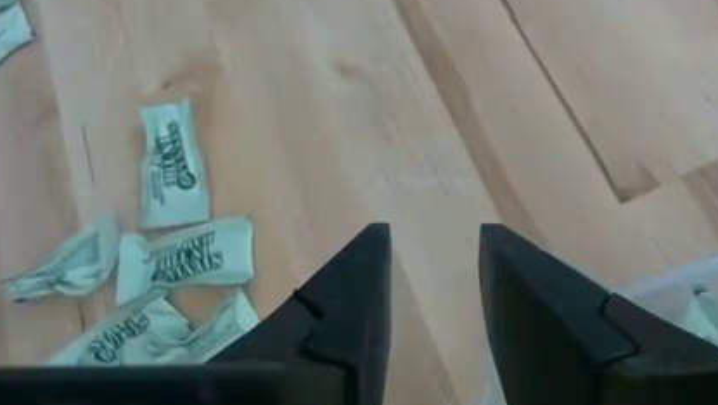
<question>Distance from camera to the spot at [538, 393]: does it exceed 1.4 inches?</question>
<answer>yes</answer>
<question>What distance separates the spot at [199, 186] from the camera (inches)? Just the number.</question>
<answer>10.1</answer>
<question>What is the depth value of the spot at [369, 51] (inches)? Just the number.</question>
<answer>10.0</answer>
